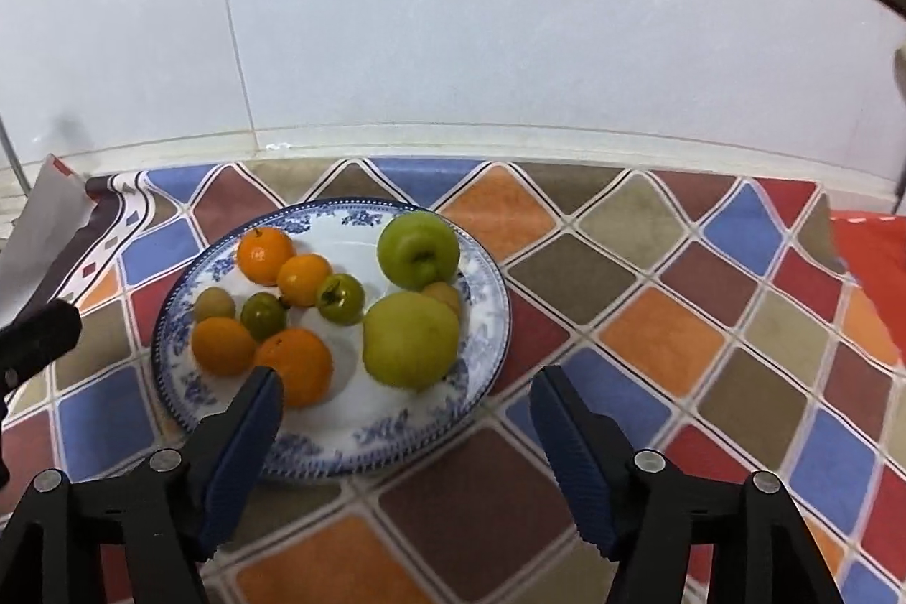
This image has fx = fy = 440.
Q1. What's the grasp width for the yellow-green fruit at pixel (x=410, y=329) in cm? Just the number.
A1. 4.5

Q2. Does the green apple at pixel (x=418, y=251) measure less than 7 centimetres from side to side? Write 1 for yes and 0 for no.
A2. 1

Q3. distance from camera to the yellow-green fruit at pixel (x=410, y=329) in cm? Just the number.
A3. 20.2

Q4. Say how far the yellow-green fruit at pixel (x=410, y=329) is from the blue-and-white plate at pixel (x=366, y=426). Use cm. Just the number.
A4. 5.2

